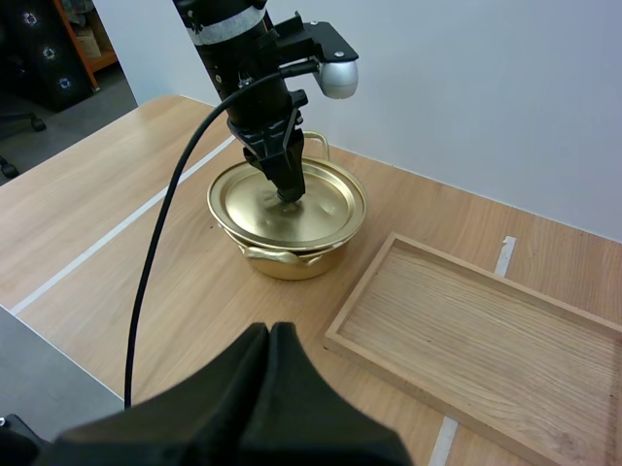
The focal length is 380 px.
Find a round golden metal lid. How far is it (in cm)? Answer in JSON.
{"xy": [245, 204], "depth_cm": 40.5}
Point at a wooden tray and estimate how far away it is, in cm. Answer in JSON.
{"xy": [521, 366], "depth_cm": 35.6}
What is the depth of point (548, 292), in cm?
42.0
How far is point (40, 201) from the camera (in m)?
0.533
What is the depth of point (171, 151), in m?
0.609
